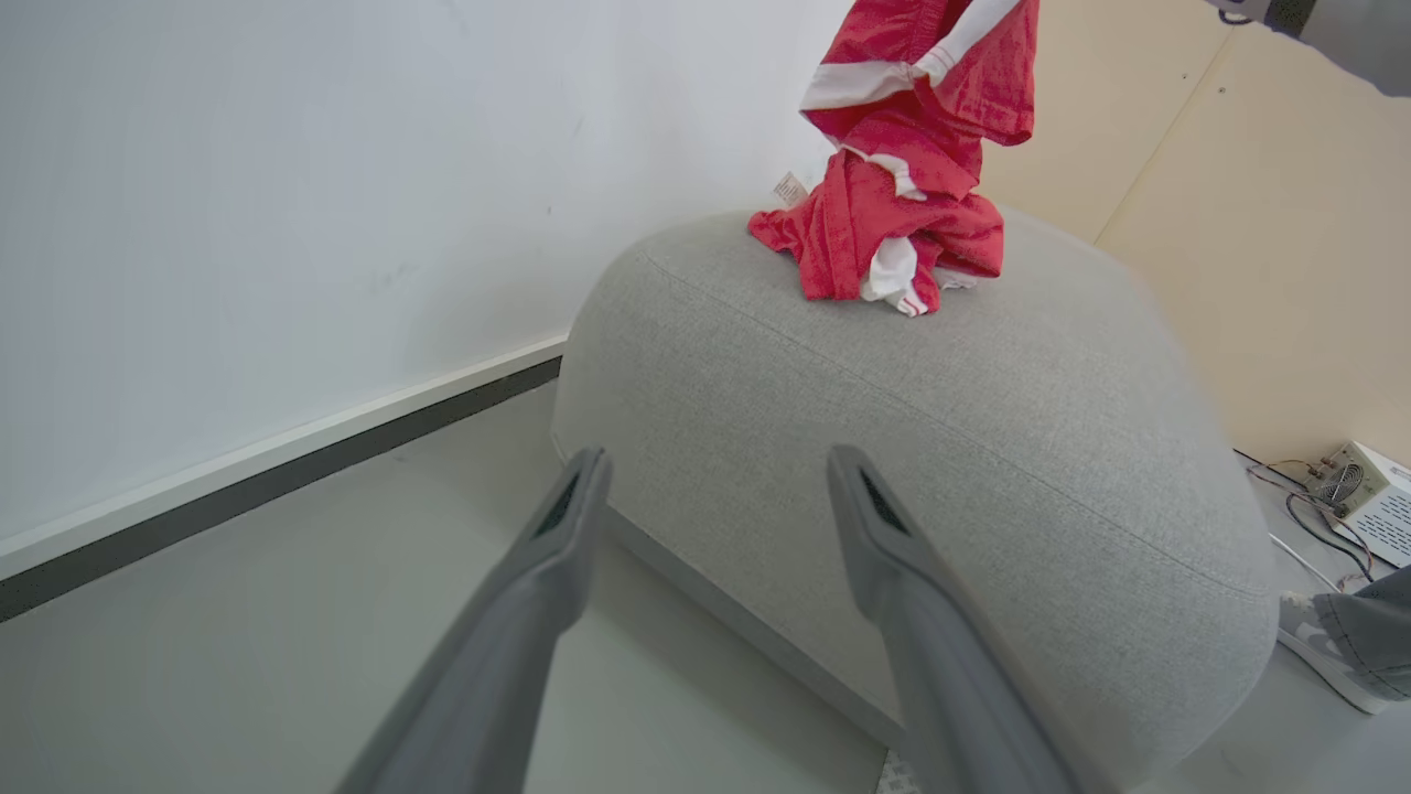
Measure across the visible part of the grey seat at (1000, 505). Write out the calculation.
Physical span: about 51.2 cm
Opposite edges: (650, 237), (1248, 694)
Span in pixels = sqrt((1248 - 650)^2 + (694 - 237)^2) = 753 px
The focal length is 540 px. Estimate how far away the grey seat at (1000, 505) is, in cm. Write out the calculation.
Depth = focal length * physical span / span in pixels = 540 * 51.2 / 753 = 36.7 cm
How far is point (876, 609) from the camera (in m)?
0.082
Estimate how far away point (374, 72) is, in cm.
40.1
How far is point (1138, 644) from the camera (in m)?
0.308
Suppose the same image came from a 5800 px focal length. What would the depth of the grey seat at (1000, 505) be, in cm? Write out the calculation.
Depth = focal length * physical span / span in pixels = 5800 * 51.2 / 753 = 394.4 cm
